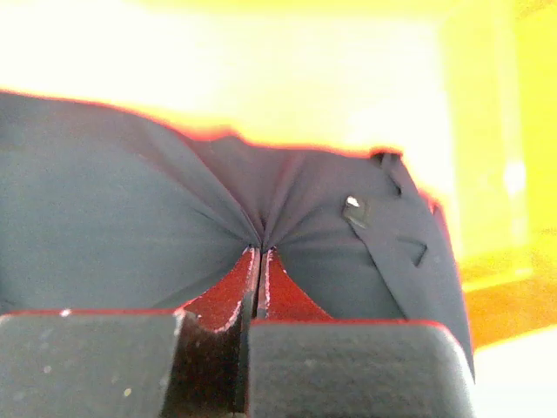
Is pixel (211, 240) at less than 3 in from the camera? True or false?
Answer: false
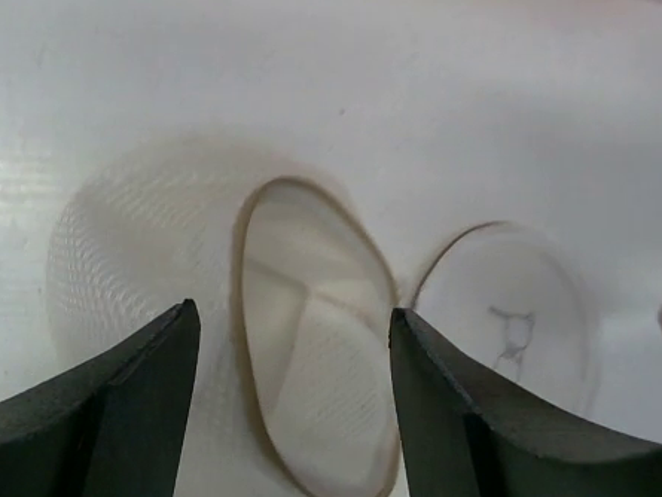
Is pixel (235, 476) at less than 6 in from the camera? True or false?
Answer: false
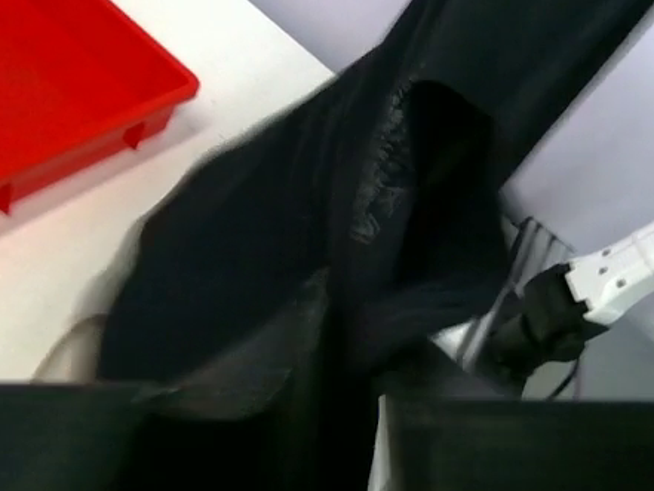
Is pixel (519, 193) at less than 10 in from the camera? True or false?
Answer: false
